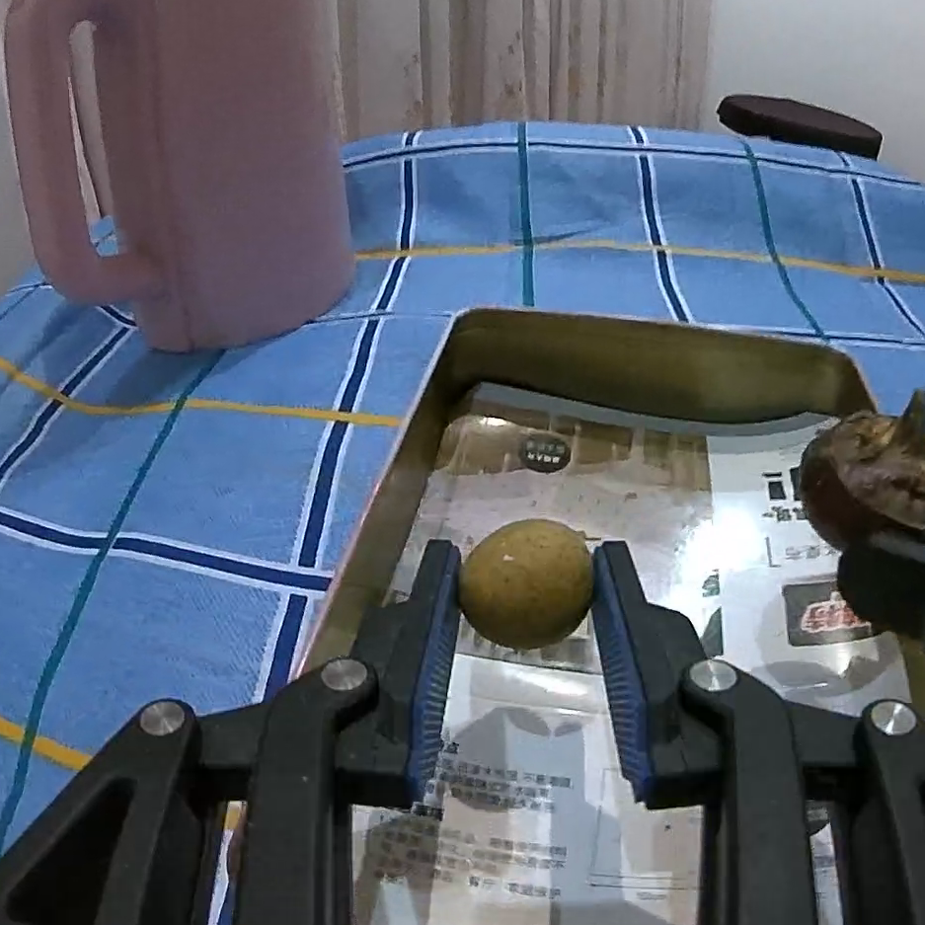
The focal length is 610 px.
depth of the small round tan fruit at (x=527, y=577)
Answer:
11cm.
